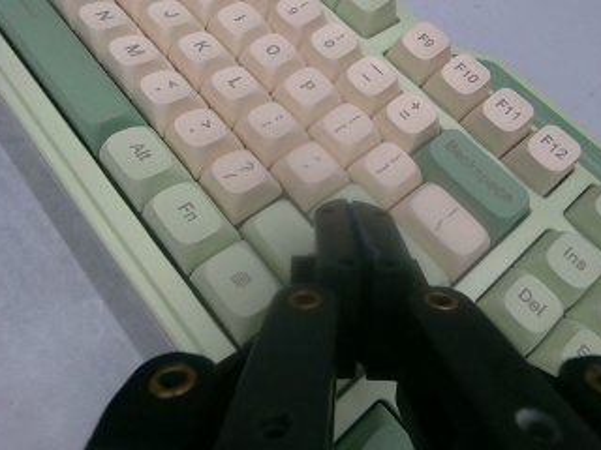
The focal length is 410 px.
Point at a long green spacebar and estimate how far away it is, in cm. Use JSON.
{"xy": [98, 109], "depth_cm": 11.8}
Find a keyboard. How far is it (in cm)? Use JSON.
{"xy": [216, 113], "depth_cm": 12.9}
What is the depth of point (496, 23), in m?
0.227
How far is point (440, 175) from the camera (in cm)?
12.4
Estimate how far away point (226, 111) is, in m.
0.126
